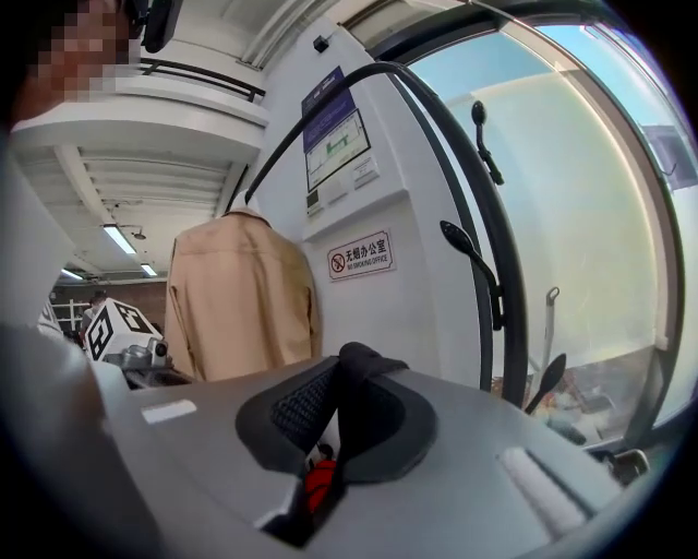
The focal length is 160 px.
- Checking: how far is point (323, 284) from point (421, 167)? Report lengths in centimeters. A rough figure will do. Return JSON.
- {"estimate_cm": 50}
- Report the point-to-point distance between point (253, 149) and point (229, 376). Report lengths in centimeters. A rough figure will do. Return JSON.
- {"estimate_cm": 165}
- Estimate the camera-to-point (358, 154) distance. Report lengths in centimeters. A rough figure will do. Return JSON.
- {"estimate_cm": 45}
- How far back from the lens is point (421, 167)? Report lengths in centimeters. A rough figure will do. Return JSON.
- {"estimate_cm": 33}
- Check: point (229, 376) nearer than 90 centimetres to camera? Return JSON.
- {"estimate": true}
